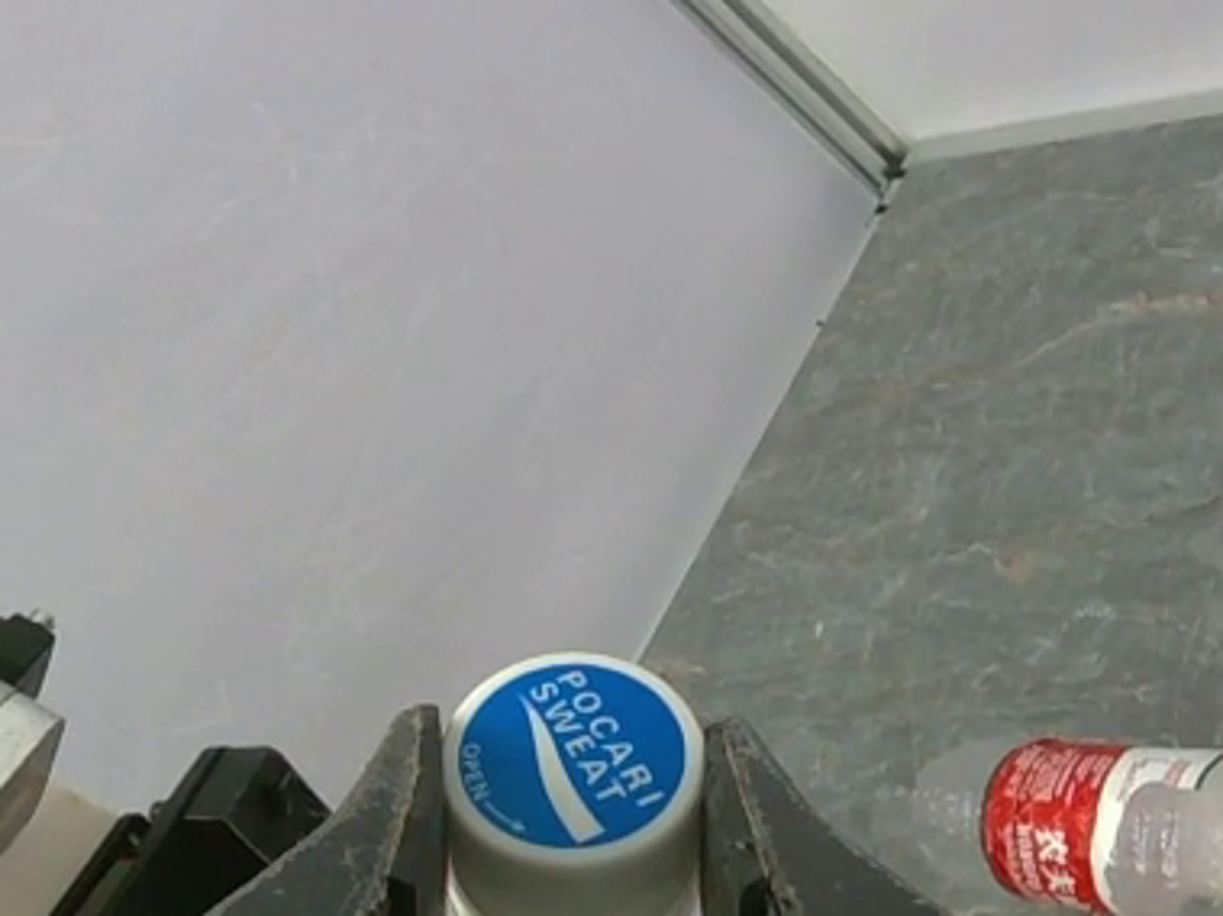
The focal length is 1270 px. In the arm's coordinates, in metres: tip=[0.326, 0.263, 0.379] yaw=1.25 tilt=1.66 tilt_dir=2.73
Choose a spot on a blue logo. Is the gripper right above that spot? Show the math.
Blue logo: pixel (576, 753)
Spot straight below the gripper: (583, 746)
Offset right in the picture ≈ 0.007 m
Offset up in the picture ≈ -0.009 m
Picture right, in the arm's axes = (cos(yaw), sin(yaw)) = (cos(1.25), sin(1.25)) = (0.315, 0.949)
Picture up, in the arm's axes = (-sin(yaw), cos(yaw)) = (-0.949, 0.315)
Move = offset right · picture right + offset up · picture up = 0.007 · (0.315, 0.949) + (-0.009) · (-0.949, 0.315) = (0.011, 0.004) m
Target = tip + move = (0.326, 0.263) + (0.011, 0.004) = (0.337, 0.267) m
Distance to move = √(0.011² + 0.004²) = 0.012 m
Lined up (within 0.02 m)? 0.012 < 0.02, so yes
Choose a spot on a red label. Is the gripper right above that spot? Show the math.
Red label: pixel (1040, 811)
Spot straight below the gripper: (583, 746)
Offset right in the picture ≈ -0.080 m, after correcting for the viewing angle (in raw pixels, the point is right of the landing spot)
Offset up in the picture ≈ 0.182 m, after correcting for the viewing angle (in raw pixels, the point is below the landing spot)
Picture right, in the arm's axes = (cos(yaw), sin(yaw)) = (cos(1.25), sin(1.25)) = (0.315, 0.949)
Picture up, in the arm's axes = (-sin(yaw), cos(yaw)) = (-0.949, 0.315)
Move = offset right · picture right + offset up · picture up = -0.080 · (0.315, 0.949) + 0.182 · (-0.949, 0.315) = (-0.198, -0.019) m
Target = tip + move = (0.326, 0.263) + (-0.198, -0.019) = (0.128, 0.244) m
Distance to move = √((-0.198)² + (-0.019)²) = 0.199 m
Lined up (within 0.02 m)? 0.199 ≥ 0.02, so no
